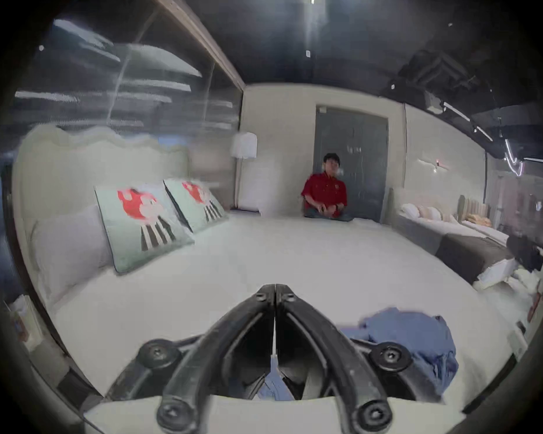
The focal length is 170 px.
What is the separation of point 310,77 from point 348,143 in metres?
1.518

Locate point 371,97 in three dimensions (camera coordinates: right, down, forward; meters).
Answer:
(1.925, -2.319, 2.286)

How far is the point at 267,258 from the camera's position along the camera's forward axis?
685 millimetres

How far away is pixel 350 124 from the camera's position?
2.505 metres

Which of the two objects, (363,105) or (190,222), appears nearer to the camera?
(190,222)

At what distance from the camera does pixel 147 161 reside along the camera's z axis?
950 mm

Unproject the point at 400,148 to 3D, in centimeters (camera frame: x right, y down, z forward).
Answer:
(247.2, -134.2, 239.8)

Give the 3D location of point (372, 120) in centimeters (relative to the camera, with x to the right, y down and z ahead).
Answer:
(188.0, -181.6, 240.3)

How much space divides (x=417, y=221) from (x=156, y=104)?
328.7 cm

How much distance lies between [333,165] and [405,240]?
3.766ft

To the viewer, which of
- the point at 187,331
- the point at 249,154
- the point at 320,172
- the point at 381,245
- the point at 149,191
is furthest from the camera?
the point at 320,172

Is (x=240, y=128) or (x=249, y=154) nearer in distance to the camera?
(x=249, y=154)

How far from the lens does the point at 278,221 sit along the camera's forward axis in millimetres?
1307

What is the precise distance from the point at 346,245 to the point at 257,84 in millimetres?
3353

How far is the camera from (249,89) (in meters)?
2.646

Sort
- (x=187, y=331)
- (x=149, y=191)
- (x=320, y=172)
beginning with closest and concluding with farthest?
1. (x=187, y=331)
2. (x=149, y=191)
3. (x=320, y=172)

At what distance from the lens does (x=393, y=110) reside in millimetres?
2249

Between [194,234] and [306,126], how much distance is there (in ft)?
8.770

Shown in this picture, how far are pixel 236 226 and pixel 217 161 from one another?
144.1 centimetres

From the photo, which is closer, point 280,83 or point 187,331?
point 187,331

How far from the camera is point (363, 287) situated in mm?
486

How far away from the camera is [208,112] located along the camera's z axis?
5.705 feet

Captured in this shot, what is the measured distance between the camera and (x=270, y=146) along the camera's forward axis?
9.183 feet
